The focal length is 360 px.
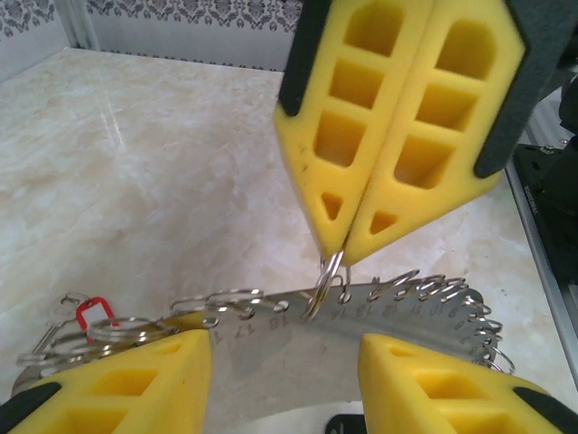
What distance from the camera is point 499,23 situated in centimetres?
6.8

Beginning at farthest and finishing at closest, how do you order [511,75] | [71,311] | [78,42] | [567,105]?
[78,42]
[567,105]
[71,311]
[511,75]

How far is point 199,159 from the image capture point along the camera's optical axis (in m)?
0.400

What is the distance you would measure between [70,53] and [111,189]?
41.7 centimetres

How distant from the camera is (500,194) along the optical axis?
0.364 meters

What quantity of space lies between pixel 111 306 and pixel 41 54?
1.938 ft

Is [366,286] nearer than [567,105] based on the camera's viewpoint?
Yes

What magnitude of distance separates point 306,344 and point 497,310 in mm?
223

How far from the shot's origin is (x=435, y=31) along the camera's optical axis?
7.0cm

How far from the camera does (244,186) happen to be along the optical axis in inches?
14.50

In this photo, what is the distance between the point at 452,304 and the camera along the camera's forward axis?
4.85 inches

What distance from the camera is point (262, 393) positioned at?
0.121 metres

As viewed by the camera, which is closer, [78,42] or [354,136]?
[354,136]

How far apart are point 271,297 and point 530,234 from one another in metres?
0.326

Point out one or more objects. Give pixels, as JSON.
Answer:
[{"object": "keyring", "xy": [271, 353]}]

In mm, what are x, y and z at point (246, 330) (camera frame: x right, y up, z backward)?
(-11, -31, -101)

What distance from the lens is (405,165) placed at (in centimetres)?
8.5

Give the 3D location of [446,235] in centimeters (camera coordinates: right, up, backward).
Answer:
(14.9, -1.4, -32.3)
